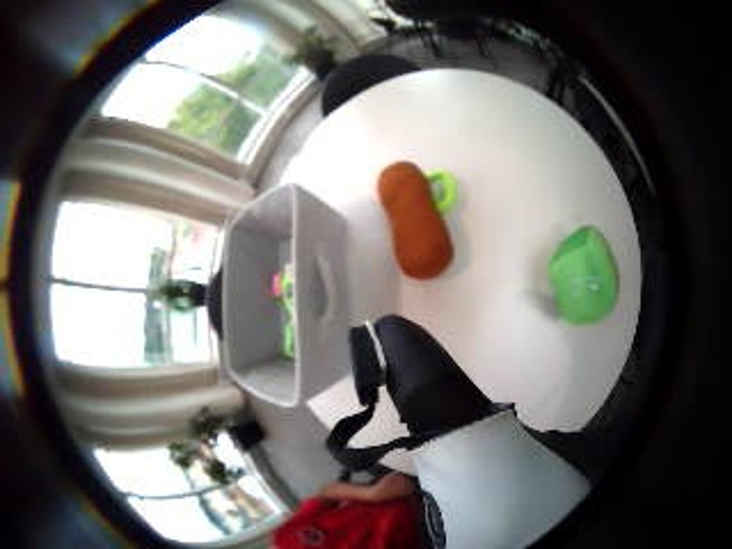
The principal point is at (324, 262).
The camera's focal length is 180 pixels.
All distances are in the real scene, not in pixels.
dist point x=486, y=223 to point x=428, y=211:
11.2 cm
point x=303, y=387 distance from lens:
20.0 cm
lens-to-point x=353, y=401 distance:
30.7 cm
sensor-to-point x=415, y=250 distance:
22.1 cm
